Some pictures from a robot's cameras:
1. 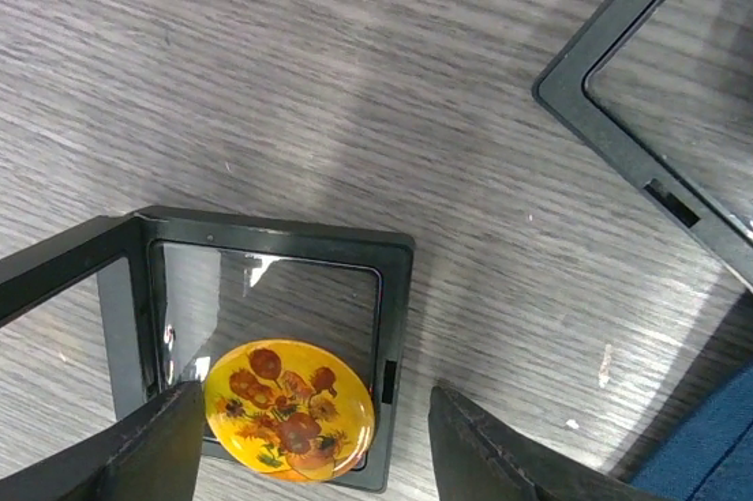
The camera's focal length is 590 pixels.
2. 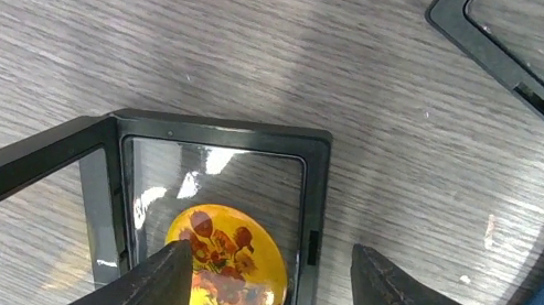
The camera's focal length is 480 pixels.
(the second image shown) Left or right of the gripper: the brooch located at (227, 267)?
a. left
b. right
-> a. left
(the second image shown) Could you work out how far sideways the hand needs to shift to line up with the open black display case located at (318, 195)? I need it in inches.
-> right 0.6 inches
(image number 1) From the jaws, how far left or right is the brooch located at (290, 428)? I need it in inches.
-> left 0.2 inches
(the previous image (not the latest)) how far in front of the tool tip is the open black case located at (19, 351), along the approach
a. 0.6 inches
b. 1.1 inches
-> b. 1.1 inches
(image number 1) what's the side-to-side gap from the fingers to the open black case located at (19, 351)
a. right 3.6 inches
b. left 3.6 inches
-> b. left 3.6 inches
